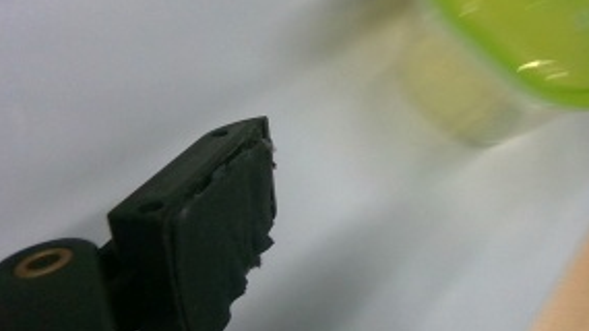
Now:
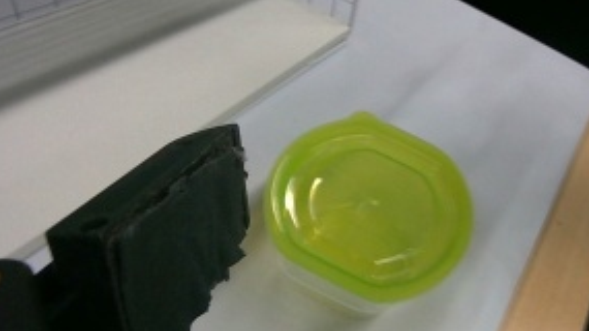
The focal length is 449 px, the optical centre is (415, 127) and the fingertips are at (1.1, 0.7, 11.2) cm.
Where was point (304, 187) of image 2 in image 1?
out of view
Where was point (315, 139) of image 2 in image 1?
out of view
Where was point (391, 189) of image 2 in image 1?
[550, 4]
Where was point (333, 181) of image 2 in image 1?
out of view
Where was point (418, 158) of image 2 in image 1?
out of view
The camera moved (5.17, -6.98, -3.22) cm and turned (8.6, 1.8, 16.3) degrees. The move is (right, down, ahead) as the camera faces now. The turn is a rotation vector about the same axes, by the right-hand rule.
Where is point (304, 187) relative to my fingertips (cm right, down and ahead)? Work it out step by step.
Same point in image 1: out of view, so can't triangulate
Estimated depth ≈ 21.8 cm
Right of the camera = (x - centre x) * depth / focal length = (304 - 415) * 21.8 / 449 = -5.4 cm
Down from the camera = (y - centre y) * depth / focal length = (187 - 127) * 21.8 / 449 = 2.9 cm
From the fingertips = (right, down, depth) - fingertips = (-5.4, 2.9, 21.8) - (1.1, 0.7, 11.2) = (-6.5, 2.2, 10.6) cm
Between the fingers? no
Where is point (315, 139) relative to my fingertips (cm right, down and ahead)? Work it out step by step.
Same point in image 1: out of view, so can't triangulate
Estimated depth ≈ 23.7 cm
Right of the camera = (x - centre x) * depth / focal length = (315 - 415) * 23.7 / 449 = -5.3 cm
Down from the camera = (y - centre y) * depth / focal length = (139 - 127) * 23.7 / 449 = 0.6 cm
From the fingertips = (right, down, depth) - fingertips = (-5.3, 0.6, 23.7) - (1.1, 0.7, 11.2) = (-6.4, -0.1, 12.5) cm
Between the fingers? no
